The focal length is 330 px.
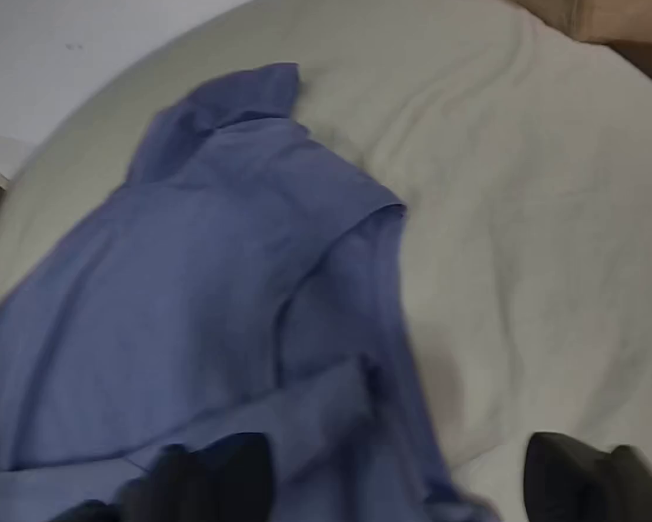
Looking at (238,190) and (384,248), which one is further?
(238,190)

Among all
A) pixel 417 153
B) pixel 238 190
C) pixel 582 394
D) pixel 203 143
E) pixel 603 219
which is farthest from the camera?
pixel 203 143

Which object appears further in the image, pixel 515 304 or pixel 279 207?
pixel 279 207

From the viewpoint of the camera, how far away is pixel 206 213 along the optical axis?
25.8 cm

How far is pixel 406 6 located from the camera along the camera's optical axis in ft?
1.255

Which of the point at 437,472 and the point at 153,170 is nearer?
the point at 437,472

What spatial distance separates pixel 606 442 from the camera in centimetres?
10.7

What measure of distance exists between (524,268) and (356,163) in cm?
13.9

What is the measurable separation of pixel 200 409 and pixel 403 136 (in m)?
0.246

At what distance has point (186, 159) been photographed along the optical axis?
1.012ft

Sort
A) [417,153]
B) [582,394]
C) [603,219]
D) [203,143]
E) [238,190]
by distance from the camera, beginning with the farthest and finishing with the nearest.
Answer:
[203,143] > [238,190] > [417,153] > [603,219] > [582,394]

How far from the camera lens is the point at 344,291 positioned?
19.4cm

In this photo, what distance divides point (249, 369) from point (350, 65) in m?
0.309

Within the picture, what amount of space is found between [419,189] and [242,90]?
0.720ft

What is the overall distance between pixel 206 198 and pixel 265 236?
0.078 m

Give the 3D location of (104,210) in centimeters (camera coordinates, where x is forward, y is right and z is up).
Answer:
(33.9, -25.9, 6.3)

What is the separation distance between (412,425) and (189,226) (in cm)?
21.9

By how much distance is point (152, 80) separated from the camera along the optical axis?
537mm

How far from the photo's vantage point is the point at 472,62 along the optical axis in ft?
0.891

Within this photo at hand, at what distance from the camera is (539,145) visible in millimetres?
203

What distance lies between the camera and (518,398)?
0.136 metres

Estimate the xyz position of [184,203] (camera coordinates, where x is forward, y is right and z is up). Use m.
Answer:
(0.276, -0.124, 0.051)

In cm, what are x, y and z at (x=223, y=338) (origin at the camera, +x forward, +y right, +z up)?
(20.3, -6.5, -4.7)
